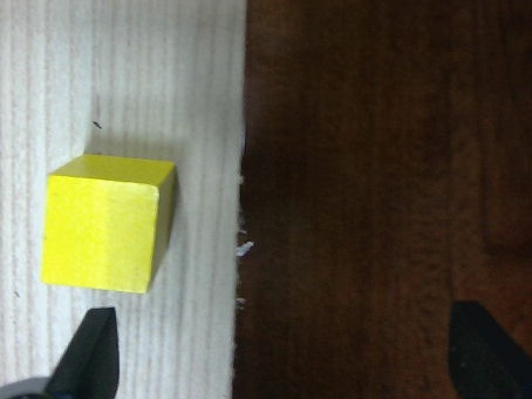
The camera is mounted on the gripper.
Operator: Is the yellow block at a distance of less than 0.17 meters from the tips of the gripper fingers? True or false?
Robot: true
